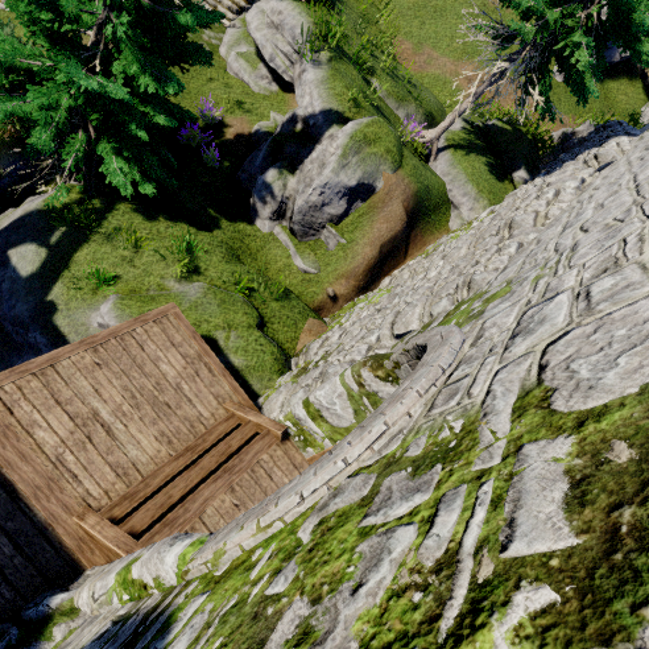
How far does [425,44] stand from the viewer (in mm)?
17561

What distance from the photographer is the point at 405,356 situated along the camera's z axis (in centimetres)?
482

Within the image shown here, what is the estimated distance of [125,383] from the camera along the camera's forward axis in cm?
605

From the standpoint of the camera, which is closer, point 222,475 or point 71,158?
point 222,475

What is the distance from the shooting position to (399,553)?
4.40 ft

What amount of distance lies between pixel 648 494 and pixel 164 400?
6.23m

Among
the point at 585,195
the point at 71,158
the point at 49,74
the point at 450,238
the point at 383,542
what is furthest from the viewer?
the point at 450,238

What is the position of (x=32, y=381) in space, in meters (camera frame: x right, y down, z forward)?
(-3.60, 0.74, 5.36)

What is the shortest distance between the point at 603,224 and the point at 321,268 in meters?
7.27

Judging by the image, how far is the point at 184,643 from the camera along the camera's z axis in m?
1.87

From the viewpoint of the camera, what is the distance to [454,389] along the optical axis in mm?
2538

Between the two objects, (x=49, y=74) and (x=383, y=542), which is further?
(x=49, y=74)

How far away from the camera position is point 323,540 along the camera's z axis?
1849mm

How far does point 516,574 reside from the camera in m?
0.93

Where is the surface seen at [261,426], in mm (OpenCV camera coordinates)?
(-956, 1602, 6447)

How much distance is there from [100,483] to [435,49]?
19185 mm

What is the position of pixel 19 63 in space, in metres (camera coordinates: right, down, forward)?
(-5.55, -4.70, 8.48)

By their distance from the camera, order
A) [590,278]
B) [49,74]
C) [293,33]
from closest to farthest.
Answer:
[590,278] < [49,74] < [293,33]

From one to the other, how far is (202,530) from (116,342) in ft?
9.76

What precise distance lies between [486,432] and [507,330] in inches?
56.2

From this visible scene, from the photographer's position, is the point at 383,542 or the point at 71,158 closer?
the point at 383,542

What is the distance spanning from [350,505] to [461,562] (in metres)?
0.97

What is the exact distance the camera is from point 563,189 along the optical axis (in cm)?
852
